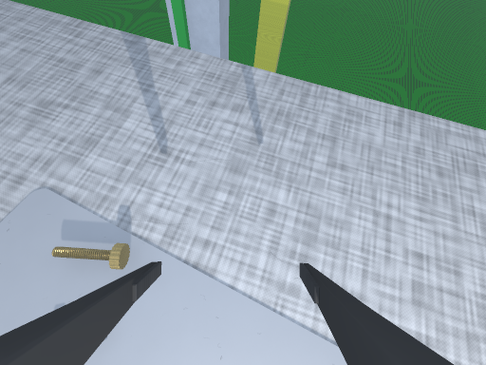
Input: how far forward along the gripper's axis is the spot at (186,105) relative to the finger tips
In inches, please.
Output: 5 inches
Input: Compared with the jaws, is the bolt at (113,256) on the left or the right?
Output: left
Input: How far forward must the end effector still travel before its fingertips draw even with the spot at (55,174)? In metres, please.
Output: 0.08 metres
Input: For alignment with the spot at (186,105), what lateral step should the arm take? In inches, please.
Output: 2 inches left
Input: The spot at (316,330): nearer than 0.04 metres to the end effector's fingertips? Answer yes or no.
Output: no
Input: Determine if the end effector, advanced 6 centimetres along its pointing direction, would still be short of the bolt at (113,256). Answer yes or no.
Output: no
